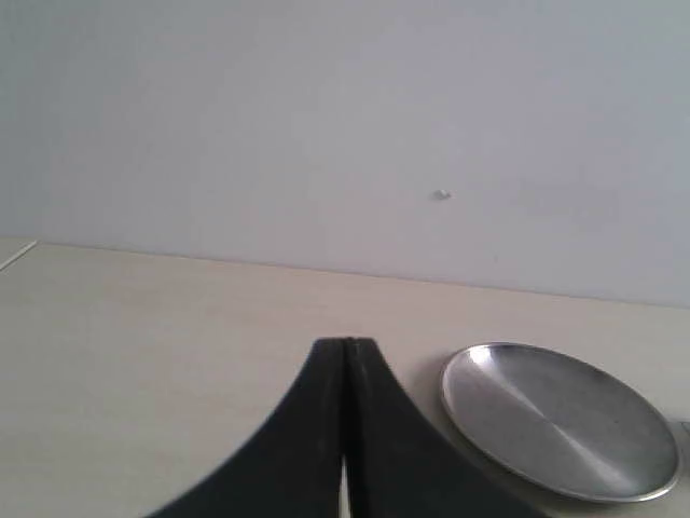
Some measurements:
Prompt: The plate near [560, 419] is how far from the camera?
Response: 47.2 cm

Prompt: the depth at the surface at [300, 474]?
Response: 6.7 cm

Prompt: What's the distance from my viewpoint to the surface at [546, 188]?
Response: 64.4 cm

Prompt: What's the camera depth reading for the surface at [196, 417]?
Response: 42.6 cm

